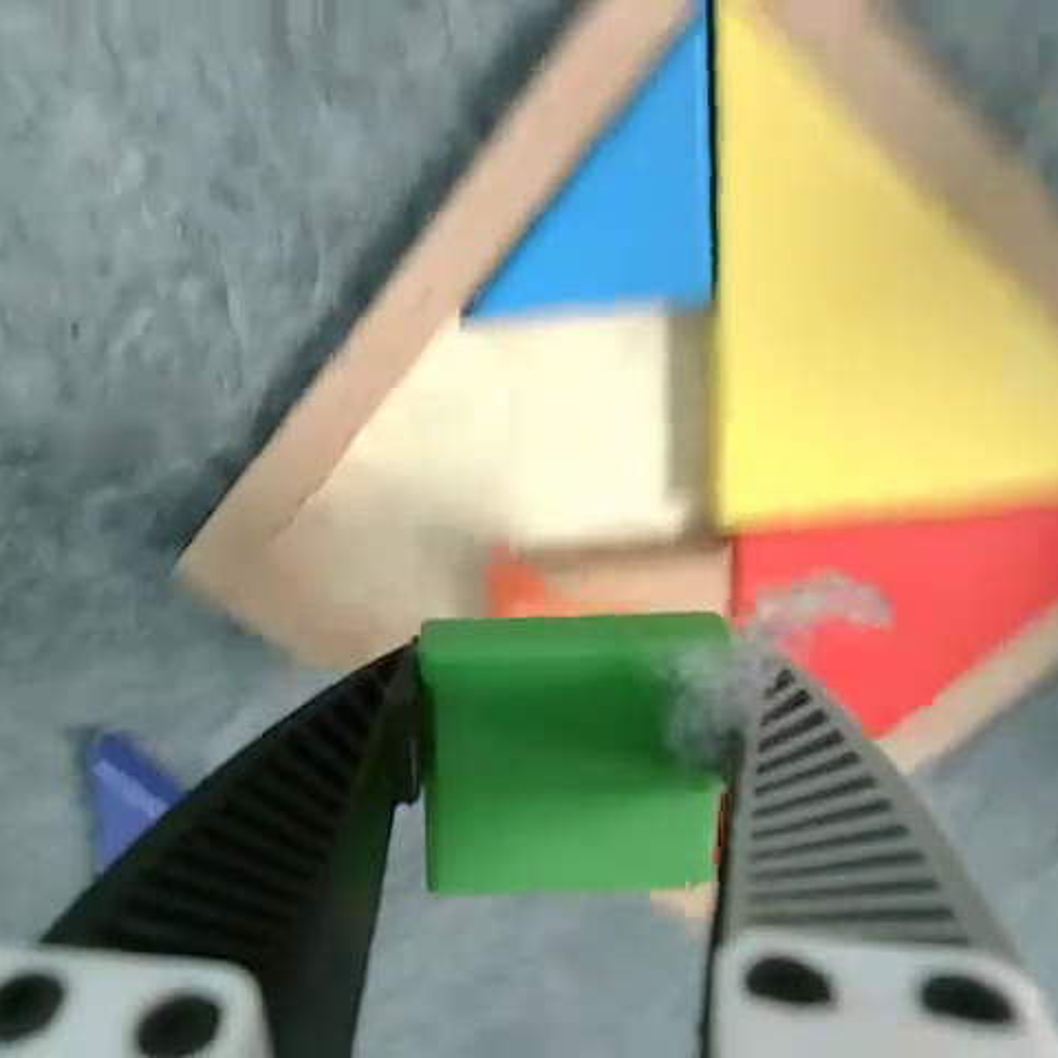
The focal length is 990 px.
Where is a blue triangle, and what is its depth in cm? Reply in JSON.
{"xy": [622, 236], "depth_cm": 13.2}
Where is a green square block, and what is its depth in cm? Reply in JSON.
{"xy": [558, 787], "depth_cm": 12.5}
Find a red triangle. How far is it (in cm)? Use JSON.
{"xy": [966, 583], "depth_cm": 15.4}
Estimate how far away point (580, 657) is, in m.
0.118
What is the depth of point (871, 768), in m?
0.098
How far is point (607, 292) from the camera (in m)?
0.135
